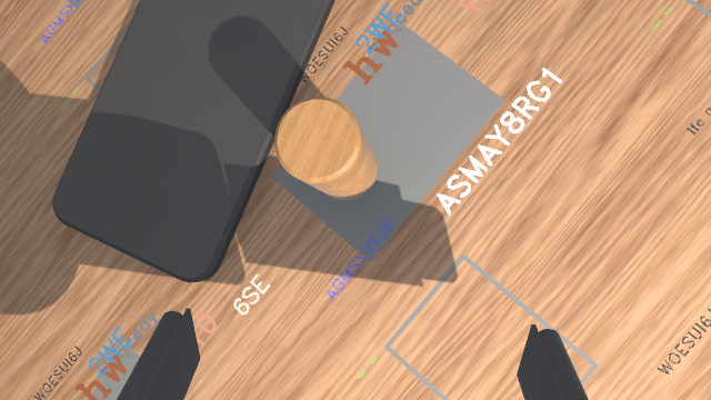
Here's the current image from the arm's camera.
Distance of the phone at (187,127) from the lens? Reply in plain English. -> From where the picture was taken, the phone at (187,127) is about 189 mm away.
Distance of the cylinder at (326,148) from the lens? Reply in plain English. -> From where the picture was taken, the cylinder at (326,148) is about 129 mm away.
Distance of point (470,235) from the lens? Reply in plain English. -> From where the picture was taken, point (470,235) is about 178 mm away.
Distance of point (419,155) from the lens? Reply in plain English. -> From where the picture was taken, point (419,155) is about 183 mm away.
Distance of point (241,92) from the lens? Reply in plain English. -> From where the picture was taken, point (241,92) is about 187 mm away.
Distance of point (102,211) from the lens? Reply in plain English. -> From where the picture was taken, point (102,211) is about 190 mm away.
